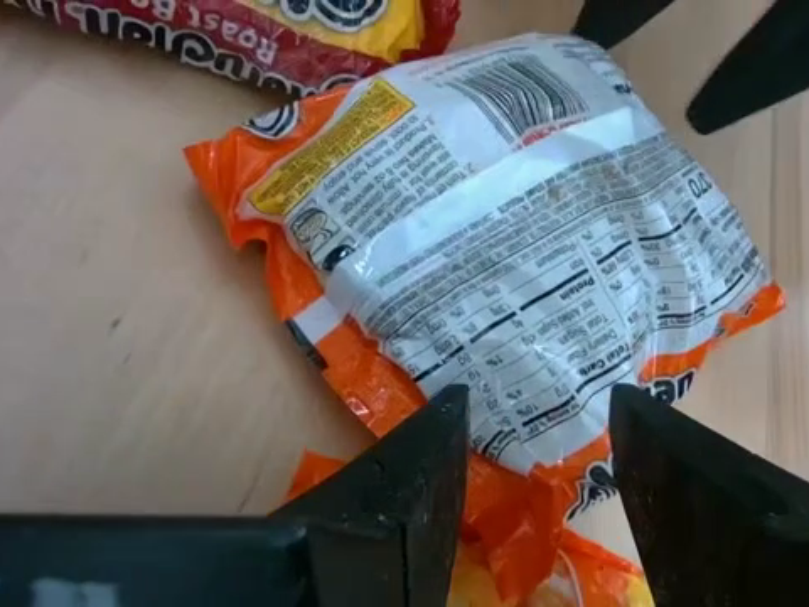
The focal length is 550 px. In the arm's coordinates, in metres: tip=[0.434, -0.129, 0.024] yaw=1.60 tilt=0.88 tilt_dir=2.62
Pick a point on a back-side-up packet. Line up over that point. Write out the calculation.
Back-side-up packet: pixel (516, 289)
Where the gripper would land: (537, 404)
Error right in the image ~ -0.007 m
Error up in the image ~ 0.022 m
Image right, in the arm's axes = (cos(yaw), sin(yaw)) = (cos(1.60), sin(1.60)) = (-0.029, 1.000)
Image up, in the arm's axes = (-sin(yaw), cos(yaw)) = (-1.000, -0.029)
Move = error right * image right + error up * image up = -0.007 * (-0.029, 1.000) + 0.022 * (-1.000, -0.029) = (-0.022, -0.008) m
Goal = tip + move = (0.434, -0.129) + (-0.022, -0.008) = (0.412, -0.137) m
Length of the move = sqrt((-0.022)**2 + (-0.008)**2) = 0.023 m
Lined up before moving (within 0.02 m)? 0.023 >= 0.02, so no
